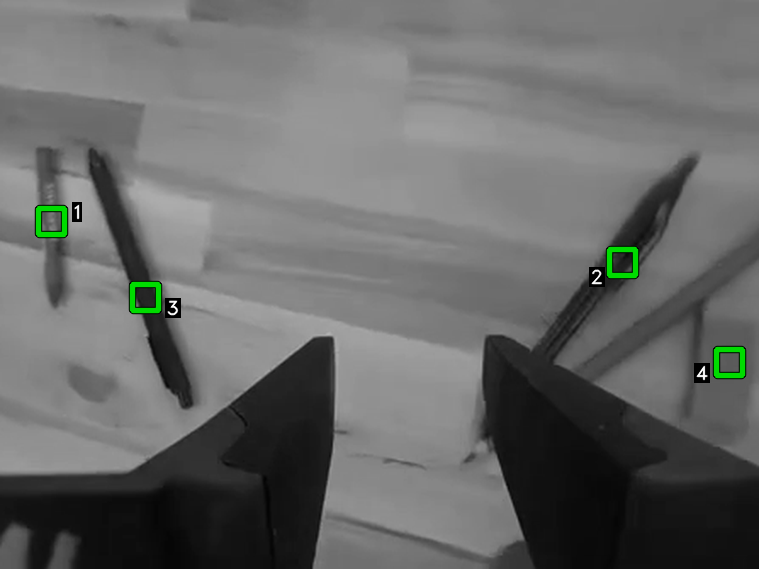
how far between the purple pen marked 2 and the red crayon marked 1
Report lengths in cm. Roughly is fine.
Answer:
29cm
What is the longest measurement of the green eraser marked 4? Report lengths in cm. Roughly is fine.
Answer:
5cm
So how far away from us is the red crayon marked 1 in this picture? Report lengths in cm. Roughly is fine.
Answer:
31cm
